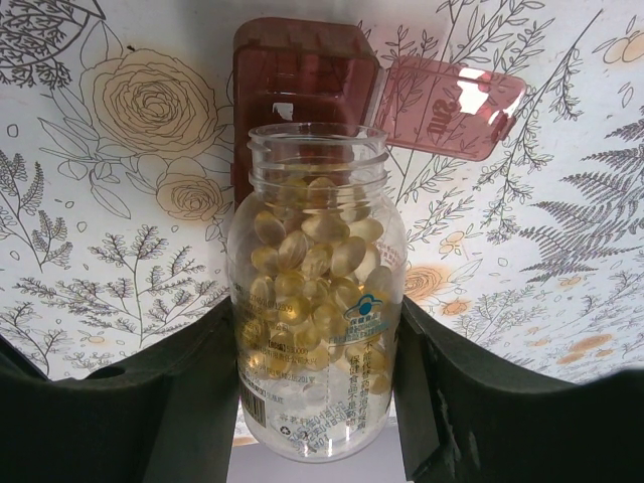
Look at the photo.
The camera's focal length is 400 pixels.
Input: Does the width of the softgel bottle exceed 9 centimetres?
Output: No
Input: The softgel bottle — how long is it (centimetres)?
Output: 9.6 centimetres
